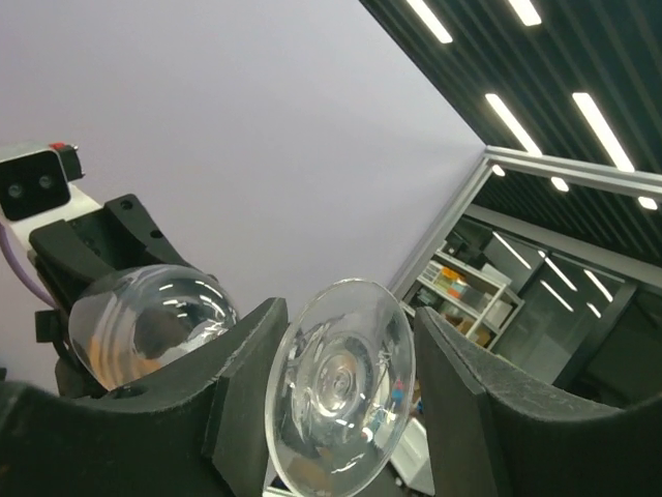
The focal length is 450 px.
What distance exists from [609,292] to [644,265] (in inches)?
14.89

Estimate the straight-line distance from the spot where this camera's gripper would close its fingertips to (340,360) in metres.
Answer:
0.017

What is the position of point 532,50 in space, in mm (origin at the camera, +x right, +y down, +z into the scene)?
(1114, -1096, 2414)

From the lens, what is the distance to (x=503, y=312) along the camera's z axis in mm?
4354

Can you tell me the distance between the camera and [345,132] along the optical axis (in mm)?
831

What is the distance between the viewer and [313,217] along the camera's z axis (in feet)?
2.820

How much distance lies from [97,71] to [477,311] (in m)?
4.177

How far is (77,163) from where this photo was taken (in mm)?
313

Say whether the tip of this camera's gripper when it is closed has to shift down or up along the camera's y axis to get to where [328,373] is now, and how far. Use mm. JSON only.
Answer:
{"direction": "down", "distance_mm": 21}

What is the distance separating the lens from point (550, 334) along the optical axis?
418.9cm

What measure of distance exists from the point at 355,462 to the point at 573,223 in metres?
4.691

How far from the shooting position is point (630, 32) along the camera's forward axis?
188.0cm

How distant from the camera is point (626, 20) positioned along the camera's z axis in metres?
1.841

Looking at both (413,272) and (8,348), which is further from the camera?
(413,272)

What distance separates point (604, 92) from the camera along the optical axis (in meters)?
2.317

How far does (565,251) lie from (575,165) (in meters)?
4.122

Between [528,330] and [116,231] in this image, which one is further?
[528,330]

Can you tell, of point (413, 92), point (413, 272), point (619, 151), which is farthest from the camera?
point (619, 151)

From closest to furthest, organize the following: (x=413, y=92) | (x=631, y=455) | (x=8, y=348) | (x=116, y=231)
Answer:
(x=631, y=455), (x=116, y=231), (x=8, y=348), (x=413, y=92)

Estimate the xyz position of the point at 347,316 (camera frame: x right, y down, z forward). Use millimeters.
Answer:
(6, 23, 151)

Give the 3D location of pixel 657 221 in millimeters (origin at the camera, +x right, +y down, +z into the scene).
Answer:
(2387, -201, 3131)

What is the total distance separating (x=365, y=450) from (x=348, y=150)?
0.740 meters

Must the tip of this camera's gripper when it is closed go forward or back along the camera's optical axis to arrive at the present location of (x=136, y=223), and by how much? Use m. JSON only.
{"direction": "forward", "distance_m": 0.152}

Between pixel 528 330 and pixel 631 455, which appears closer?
pixel 631 455

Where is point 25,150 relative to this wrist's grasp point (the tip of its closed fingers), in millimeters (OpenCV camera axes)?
(-200, -82, 141)

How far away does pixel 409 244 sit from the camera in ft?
3.170

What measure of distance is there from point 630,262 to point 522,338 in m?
1.204
